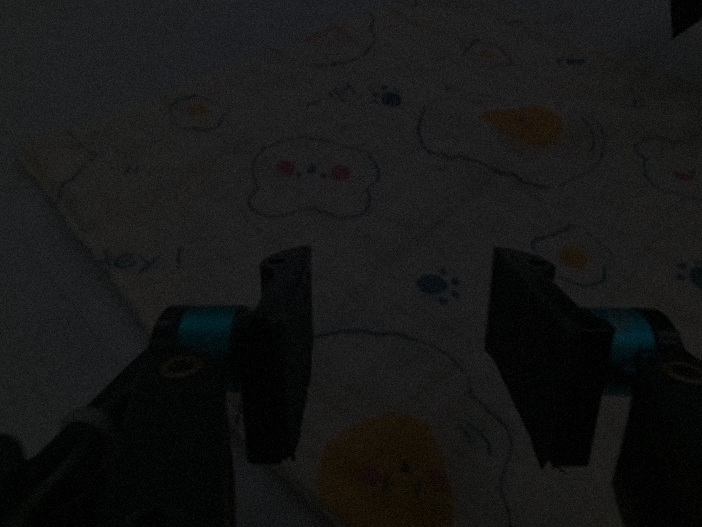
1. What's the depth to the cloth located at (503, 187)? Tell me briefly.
The depth is 0.203 metres.
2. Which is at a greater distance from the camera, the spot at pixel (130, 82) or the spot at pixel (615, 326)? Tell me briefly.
The spot at pixel (130, 82) lies farther out.
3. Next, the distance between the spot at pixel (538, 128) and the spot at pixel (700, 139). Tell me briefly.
The distance is about 0.086 metres.
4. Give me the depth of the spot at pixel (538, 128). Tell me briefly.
It's roughly 0.235 metres from the lens.
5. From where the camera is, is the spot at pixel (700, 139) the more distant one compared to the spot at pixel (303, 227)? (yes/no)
Yes.
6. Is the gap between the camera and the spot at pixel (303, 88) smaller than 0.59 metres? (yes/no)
Yes.
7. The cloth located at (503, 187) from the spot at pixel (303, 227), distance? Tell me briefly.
approx 0.088 metres
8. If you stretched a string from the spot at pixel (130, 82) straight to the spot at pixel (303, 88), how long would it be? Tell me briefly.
I'd say 0.086 metres.
